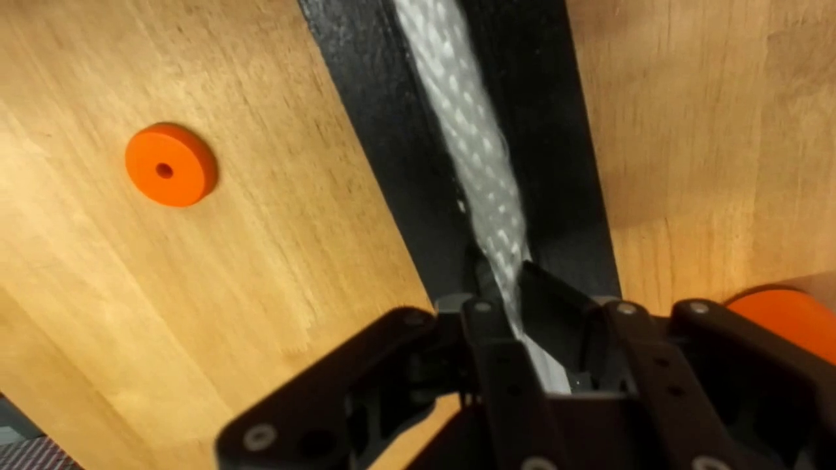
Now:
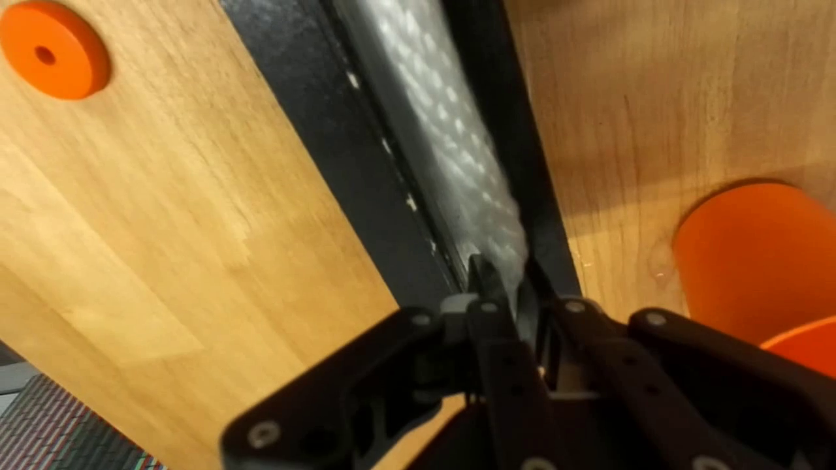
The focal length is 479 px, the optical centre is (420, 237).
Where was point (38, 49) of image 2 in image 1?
[159, 166]
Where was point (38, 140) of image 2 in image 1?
[129, 236]
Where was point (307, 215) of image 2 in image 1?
[372, 307]
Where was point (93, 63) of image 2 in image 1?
[205, 174]
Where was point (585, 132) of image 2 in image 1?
[630, 244]
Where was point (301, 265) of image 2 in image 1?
hidden
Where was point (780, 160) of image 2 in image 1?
[792, 271]
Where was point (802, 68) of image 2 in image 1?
[809, 200]
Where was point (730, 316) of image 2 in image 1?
hidden
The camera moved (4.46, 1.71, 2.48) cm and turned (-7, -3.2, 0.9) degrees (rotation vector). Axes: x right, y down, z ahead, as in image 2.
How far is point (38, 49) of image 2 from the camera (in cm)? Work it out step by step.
Match in image 1: (159, 166)
Lens distortion: small
Corrected for the turn = (159, 166) rotated by (7, 3.2, -0.9) degrees = (185, 112)
Shift in x = 185 − 38 = 147 px
Pixels from centre = 185 − 420 = -235 px
Depth = (focal length × move right − pixels from centre × move ahead) ÷ shift = (479 × 4.46 − (-235) × 2.48) ÷ 147 = (2136.34 − (-582.8)) ÷ 147 = 2719.14 ÷ 147 = 18.5 cm
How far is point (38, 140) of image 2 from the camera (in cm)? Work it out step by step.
Match in image 1: (129, 236)
Lens distortion: small
Corrected for the turn = (129, 236) rotated by (7, 3.2, -0.9) degrees = (162, 182)
Shift in x = 162 − 38 = 124 px
Pixels from centre = 162 − 420 = -258 px
Depth = (focal length × move right − pixels from centre × move ahead) ÷ shift = (479 × 4.46 − (-258) × 2.48) ÷ 124 = (2136.34 − (-639.84)) ÷ 124 = 2776.18 ÷ 124 = 22.4 cm
